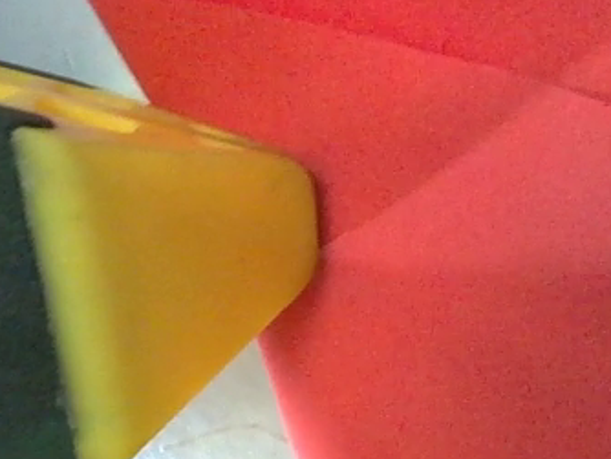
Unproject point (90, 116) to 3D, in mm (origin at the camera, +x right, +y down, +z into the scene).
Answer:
(-24, -13, 79)

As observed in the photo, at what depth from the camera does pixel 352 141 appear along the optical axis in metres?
0.09

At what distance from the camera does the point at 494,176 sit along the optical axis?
78 millimetres

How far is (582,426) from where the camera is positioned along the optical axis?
79mm

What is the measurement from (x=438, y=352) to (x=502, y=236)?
16 mm

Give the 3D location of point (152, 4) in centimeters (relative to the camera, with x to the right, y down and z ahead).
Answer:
(-2.1, -3.1, 10.0)

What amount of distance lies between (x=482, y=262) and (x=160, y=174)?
3.6 centimetres

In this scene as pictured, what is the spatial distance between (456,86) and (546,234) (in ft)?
0.06

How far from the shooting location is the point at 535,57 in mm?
74

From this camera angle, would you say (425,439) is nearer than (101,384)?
No

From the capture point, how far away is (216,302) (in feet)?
0.25

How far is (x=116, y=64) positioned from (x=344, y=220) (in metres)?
0.04

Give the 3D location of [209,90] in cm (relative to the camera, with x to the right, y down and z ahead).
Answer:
(-1.3, -1.8, 9.7)

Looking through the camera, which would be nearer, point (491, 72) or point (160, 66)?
point (491, 72)

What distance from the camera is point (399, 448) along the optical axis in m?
0.09

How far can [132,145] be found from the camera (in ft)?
0.22

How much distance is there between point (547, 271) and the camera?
7.7cm

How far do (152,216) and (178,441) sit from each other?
0.221 ft

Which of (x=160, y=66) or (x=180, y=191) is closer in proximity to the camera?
(x=180, y=191)

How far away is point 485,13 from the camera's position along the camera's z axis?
7.6 centimetres

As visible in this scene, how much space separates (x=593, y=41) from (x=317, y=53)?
0.098ft
